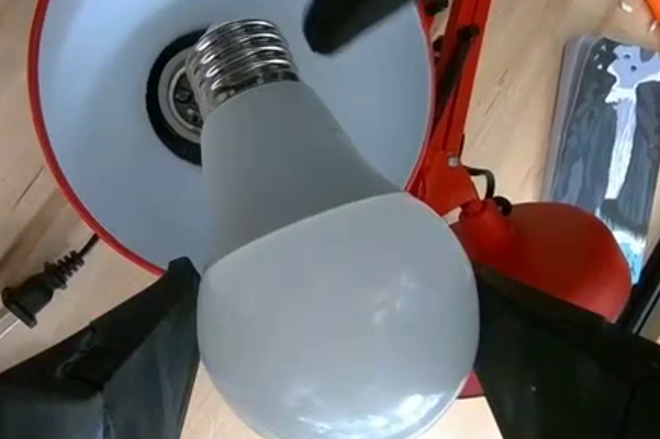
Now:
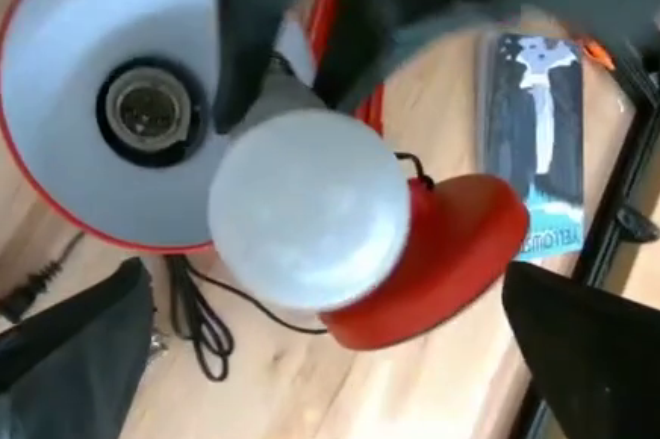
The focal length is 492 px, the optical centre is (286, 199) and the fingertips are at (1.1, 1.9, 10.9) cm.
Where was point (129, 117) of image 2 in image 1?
[183, 101]
